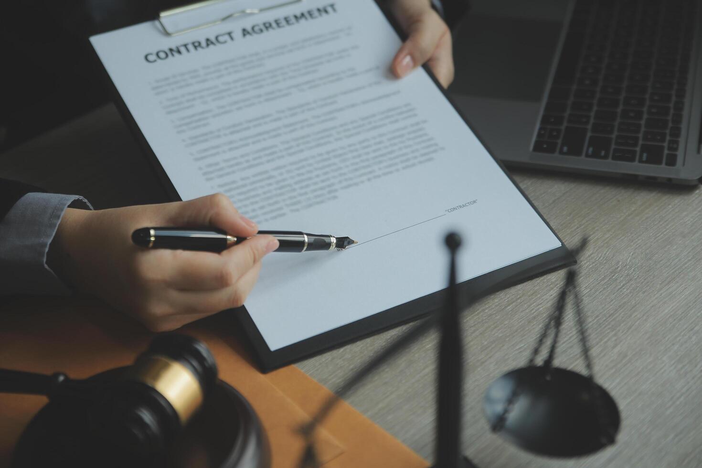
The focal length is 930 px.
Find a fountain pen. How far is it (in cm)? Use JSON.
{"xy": [227, 240], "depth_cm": 61.0}
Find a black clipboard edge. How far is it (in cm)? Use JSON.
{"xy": [396, 312], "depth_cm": 61.8}
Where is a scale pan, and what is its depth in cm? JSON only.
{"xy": [553, 411], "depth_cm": 51.2}
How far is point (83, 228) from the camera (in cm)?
64.4
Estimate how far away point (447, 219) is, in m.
0.67
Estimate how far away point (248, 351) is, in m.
0.61
